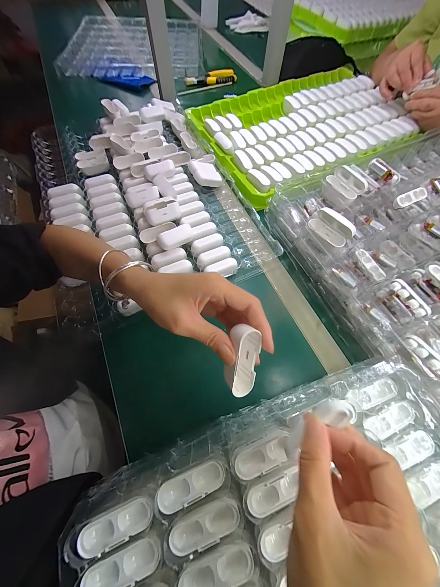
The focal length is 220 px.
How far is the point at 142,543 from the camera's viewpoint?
197 mm

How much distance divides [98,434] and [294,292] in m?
0.410

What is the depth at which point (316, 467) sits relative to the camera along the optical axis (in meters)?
0.143

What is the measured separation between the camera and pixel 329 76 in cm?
67.6

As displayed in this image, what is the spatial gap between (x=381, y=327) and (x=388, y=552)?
0.868 ft

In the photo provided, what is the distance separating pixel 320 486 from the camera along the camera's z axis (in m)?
0.136

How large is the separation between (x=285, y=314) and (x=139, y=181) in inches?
16.17

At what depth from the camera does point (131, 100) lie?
0.680m

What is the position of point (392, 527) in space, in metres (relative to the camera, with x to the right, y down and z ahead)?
(0.095, 0.128, 0.118)

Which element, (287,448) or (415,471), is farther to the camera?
(415,471)

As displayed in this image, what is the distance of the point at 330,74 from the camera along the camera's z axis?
0.673m

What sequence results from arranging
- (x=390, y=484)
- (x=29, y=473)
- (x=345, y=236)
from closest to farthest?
1. (x=390, y=484)
2. (x=29, y=473)
3. (x=345, y=236)

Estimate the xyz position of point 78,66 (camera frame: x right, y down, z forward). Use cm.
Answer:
(-46.6, -74.6, 71.1)

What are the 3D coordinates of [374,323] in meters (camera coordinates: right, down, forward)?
(0.229, 0.044, 0.320)

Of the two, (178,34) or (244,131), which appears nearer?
(244,131)

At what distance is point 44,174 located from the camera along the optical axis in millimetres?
484

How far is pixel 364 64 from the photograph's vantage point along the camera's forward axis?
81.9 centimetres

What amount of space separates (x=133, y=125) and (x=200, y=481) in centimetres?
68.7

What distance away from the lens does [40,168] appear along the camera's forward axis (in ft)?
1.583

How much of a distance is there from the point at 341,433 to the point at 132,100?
0.945 meters

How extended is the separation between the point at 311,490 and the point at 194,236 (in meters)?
0.369

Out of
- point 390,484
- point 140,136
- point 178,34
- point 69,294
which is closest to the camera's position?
point 390,484

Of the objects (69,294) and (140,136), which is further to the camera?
(140,136)
